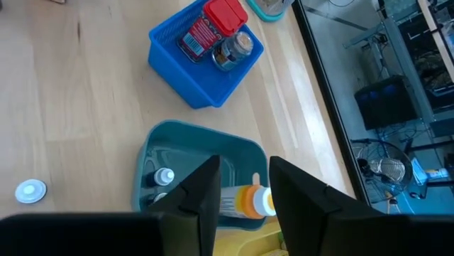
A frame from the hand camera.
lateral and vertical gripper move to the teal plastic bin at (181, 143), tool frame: left: 64 mm / down: 59 mm
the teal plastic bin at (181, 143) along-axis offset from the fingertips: 156 mm
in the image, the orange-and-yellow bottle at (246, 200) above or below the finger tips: below
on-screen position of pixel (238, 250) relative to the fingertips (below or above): below
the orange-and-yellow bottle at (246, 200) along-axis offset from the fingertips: 103 mm
